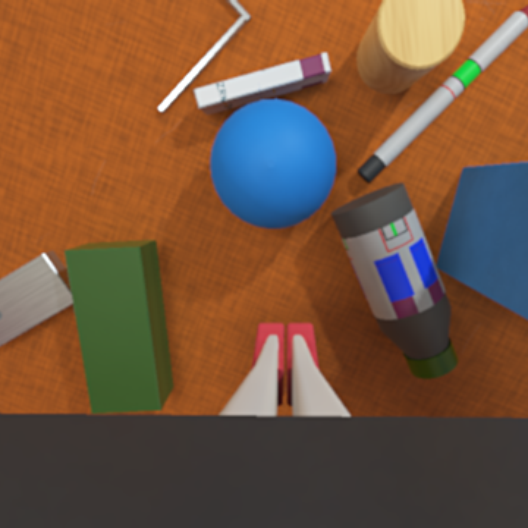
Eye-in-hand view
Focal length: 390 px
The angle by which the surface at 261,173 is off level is 11 degrees.
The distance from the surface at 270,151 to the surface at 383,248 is 3 in.
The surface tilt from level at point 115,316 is 0 degrees.
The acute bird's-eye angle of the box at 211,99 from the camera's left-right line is 15 degrees.
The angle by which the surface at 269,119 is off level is 39 degrees.
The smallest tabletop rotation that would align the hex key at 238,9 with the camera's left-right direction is 45 degrees.
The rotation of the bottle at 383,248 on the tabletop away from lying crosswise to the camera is 65 degrees.
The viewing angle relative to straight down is 12 degrees.
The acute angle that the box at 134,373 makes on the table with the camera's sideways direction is 86 degrees.
